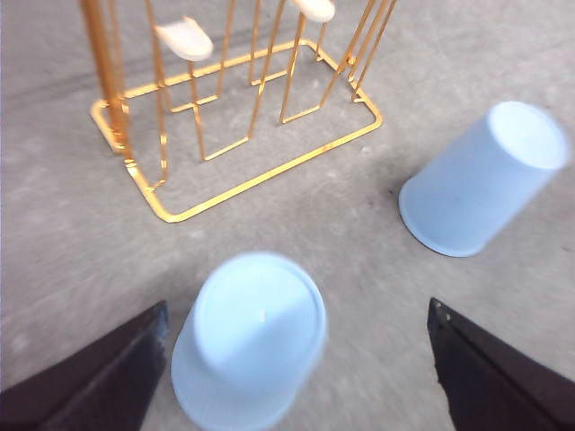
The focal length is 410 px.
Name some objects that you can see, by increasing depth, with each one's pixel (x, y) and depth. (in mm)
- light blue cup: [253, 333], 169 mm
- light blue cup: [464, 197], 294 mm
- gold wire rack: [178, 85], 370 mm

